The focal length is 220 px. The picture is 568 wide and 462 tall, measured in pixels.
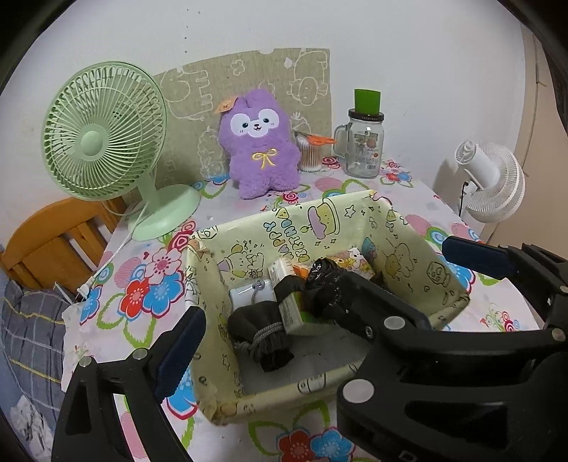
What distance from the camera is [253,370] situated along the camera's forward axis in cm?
18.3

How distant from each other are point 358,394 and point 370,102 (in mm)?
433

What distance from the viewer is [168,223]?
35.5 centimetres

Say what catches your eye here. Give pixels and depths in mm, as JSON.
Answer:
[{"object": "pale flat pack", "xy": [249, 293], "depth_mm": 240}, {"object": "green-edged packet", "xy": [293, 313], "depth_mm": 173}]

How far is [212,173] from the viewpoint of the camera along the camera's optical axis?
0.481 metres

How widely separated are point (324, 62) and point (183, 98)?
0.316 meters

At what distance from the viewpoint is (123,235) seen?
0.366 metres

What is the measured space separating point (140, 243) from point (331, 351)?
1.196 feet

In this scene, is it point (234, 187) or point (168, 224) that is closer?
point (168, 224)

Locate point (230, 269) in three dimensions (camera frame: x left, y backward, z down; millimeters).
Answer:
(58, -222, 22)

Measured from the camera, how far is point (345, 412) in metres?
0.038

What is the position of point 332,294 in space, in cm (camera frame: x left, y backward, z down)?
(-3.7, -16.8, 3.6)

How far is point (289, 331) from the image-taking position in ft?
0.562

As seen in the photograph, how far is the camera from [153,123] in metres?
0.218

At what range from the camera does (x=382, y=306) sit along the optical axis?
2.84 inches

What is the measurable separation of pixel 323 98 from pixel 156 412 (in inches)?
21.74

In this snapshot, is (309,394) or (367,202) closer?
(309,394)

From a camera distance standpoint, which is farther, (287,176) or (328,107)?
(328,107)
